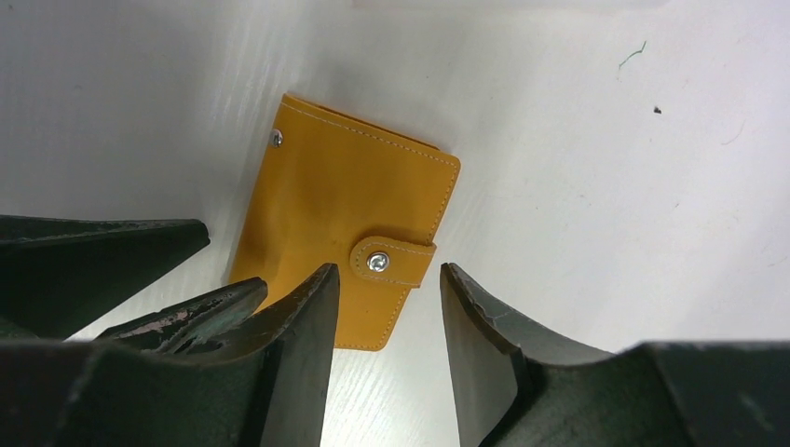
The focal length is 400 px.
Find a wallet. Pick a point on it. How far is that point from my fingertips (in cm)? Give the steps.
Where the fingertips would meet: pixel (388, 270), depth ≈ 15.0 cm
Wallet: pixel (355, 185), depth ≈ 15.9 cm
Forward = object depth − fingertip depth = 15.9 − 15.0 = 0.9 cm
Right of the fingertips ≈ -1.3 cm
Down from the fingertips ≈ -3.2 cm
Straight-line distance = √(forward² + right² + down²) = √(0.9² + (-1.3)² + (-3.2)²) = 3.6 cm
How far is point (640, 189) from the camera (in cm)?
23.0
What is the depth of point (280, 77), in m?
0.149
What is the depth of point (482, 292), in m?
0.111
